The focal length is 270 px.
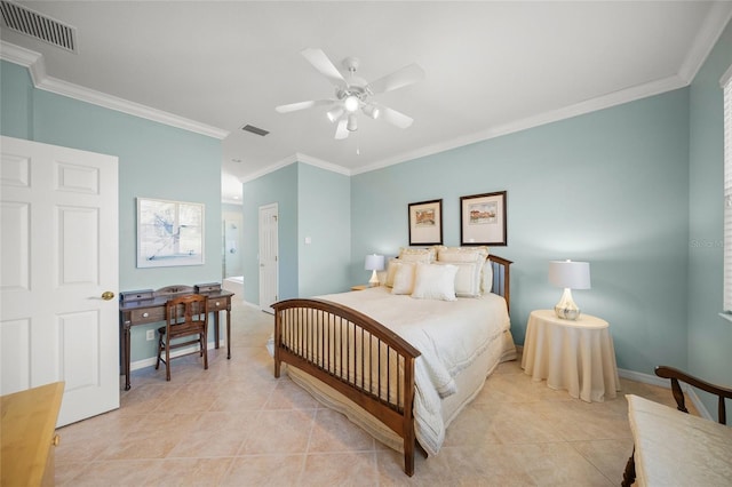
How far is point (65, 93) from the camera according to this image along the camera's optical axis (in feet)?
8.29

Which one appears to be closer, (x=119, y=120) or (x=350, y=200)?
(x=119, y=120)

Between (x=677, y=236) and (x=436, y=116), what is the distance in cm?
253

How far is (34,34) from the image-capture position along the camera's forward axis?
192 cm

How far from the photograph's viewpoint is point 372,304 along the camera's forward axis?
2568 mm

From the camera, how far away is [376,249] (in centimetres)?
478

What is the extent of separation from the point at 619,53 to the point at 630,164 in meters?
1.05

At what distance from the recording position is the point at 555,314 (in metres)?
2.61

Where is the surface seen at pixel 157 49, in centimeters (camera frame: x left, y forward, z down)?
(161, 207, -150)

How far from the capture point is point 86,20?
1806mm

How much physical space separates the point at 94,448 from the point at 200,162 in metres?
2.89

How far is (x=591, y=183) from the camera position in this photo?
2785 mm

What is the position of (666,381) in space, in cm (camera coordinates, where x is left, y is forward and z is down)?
(-272, 242, 125)

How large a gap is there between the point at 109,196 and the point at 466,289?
3388 millimetres

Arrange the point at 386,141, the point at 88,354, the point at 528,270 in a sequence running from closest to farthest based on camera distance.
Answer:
the point at 88,354, the point at 528,270, the point at 386,141

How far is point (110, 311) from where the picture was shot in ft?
7.00

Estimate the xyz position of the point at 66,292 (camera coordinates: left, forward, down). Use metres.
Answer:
(2.21, 1.97, 0.36)

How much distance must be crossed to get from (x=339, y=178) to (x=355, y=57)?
3.05m

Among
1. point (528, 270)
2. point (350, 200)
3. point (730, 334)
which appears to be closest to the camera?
point (730, 334)

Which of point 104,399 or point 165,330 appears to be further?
point 165,330

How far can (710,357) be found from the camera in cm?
192

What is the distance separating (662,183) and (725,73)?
1050 mm
